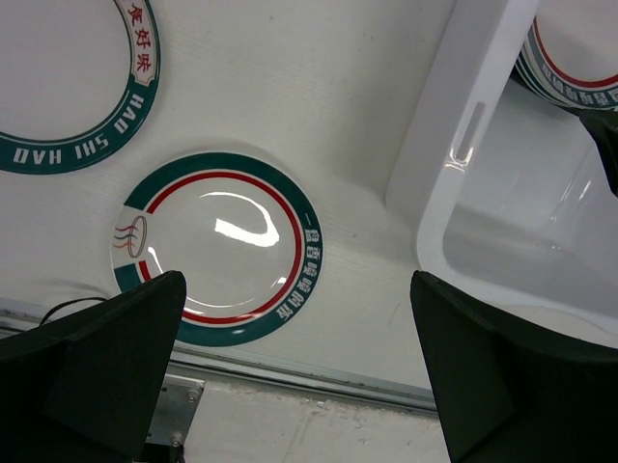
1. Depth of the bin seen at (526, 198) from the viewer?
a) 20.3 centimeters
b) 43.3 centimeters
b
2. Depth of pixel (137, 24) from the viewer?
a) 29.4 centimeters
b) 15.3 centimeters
a
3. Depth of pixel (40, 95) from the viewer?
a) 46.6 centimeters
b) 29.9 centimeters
b
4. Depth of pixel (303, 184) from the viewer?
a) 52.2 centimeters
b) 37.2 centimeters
b
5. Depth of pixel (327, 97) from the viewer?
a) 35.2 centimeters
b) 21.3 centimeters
a
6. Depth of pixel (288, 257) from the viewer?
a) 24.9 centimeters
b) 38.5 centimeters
b
